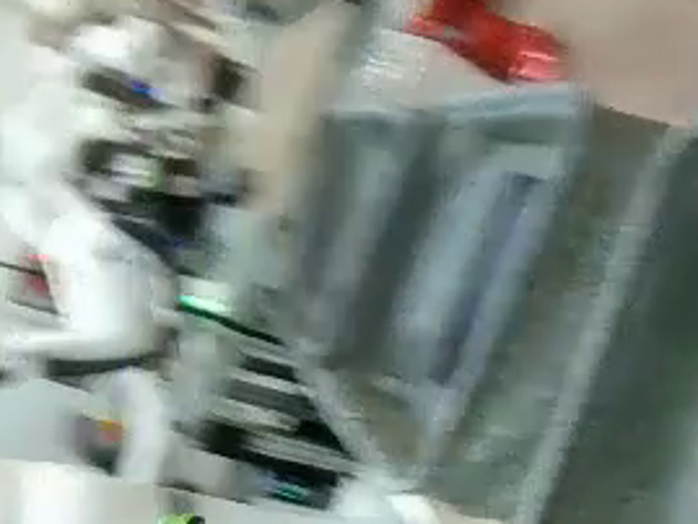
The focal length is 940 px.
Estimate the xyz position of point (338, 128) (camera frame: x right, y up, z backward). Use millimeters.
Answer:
(-12, 139, -977)

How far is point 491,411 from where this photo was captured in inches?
16.95

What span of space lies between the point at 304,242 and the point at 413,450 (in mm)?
481

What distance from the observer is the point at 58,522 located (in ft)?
2.964

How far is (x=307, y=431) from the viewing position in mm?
2623

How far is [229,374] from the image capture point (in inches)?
100.45

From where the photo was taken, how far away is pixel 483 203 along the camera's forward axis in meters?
0.695

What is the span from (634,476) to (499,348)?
85mm

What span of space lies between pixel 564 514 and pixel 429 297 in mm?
339

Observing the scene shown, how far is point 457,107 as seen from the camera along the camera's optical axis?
2.065ft

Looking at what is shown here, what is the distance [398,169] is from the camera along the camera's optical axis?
0.700 meters

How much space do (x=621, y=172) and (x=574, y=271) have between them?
5.3 cm

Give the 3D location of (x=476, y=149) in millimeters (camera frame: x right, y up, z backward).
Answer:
(94, 84, -695)

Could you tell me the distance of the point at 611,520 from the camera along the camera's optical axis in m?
0.392

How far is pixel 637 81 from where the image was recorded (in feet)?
1.920

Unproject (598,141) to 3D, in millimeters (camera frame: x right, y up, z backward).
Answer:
(116, 57, -428)
